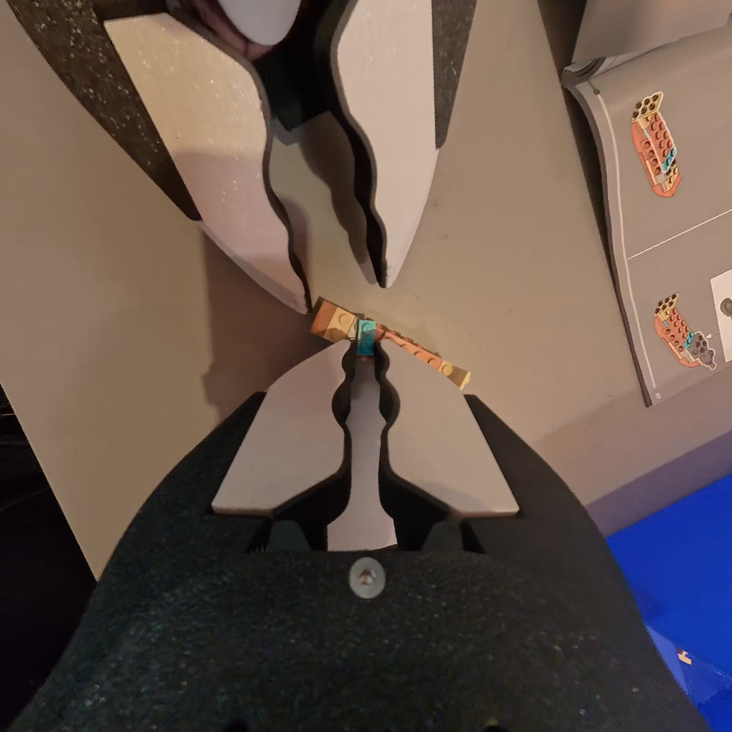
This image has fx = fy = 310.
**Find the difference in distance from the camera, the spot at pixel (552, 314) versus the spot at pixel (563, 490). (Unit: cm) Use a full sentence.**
The additional distance from the camera to the spot at pixel (552, 314), beyond the spot at pixel (563, 490), is 10.7 centimeters.

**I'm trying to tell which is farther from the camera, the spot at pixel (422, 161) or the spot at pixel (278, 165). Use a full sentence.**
Checking the spot at pixel (422, 161) against the spot at pixel (278, 165), the farther from the camera turns out to be the spot at pixel (278, 165).

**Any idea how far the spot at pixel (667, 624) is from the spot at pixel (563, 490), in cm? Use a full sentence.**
As the crow flies, the spot at pixel (667, 624) to the spot at pixel (563, 490) is 16.4 centimeters.

